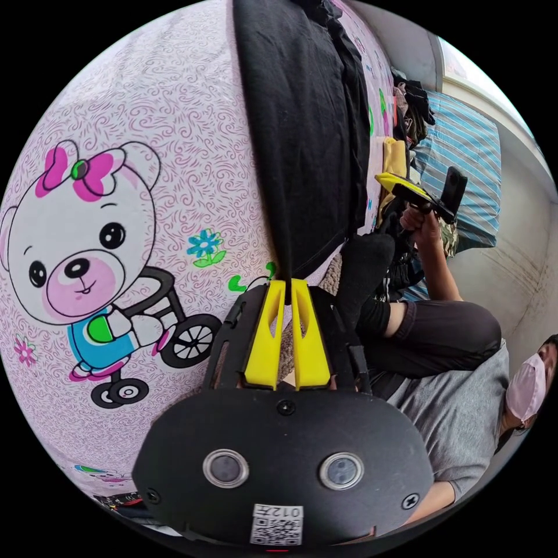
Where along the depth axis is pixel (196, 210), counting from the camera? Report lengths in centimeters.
9 centimetres

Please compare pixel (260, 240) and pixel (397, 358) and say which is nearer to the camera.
pixel (260, 240)

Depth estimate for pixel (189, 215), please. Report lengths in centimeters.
8 centimetres

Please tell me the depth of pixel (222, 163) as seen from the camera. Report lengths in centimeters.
8 centimetres

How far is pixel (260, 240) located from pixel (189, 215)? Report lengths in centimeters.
7 centimetres

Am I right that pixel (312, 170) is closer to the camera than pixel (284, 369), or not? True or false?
true

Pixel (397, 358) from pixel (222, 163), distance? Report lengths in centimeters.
43 centimetres

